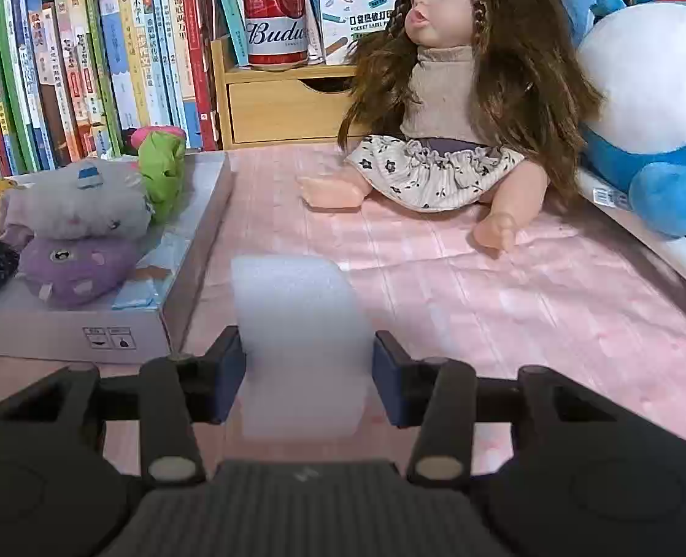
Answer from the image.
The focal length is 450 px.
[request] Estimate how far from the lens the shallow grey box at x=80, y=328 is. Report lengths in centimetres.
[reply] Roughly 19.9 cm from the viewpoint.
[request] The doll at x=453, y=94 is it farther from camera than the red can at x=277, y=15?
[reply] No
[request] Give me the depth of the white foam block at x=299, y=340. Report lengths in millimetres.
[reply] About 129 mm.
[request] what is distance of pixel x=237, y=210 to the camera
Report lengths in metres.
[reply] The depth is 0.363 m.
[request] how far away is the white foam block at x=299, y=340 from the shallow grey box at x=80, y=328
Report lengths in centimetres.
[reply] They're about 13.7 cm apart.
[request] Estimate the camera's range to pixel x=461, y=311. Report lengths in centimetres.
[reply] Pixel x=461, y=311 sits about 25.3 cm away.
